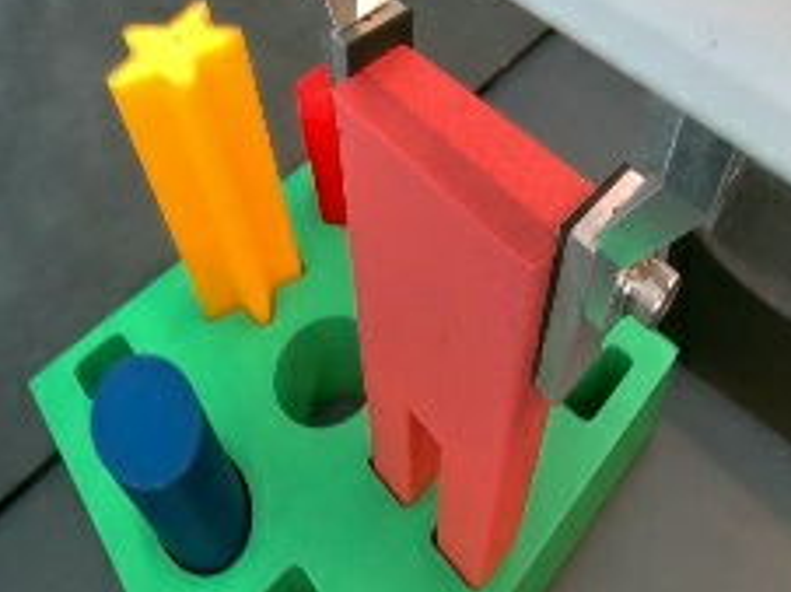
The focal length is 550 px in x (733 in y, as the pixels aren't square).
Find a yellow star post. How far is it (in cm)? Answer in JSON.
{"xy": [187, 96], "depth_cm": 20.9}
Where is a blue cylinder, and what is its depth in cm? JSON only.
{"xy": [152, 432], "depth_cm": 19.3}
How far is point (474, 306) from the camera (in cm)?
12.9
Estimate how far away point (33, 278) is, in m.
0.302
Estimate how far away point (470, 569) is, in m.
0.204
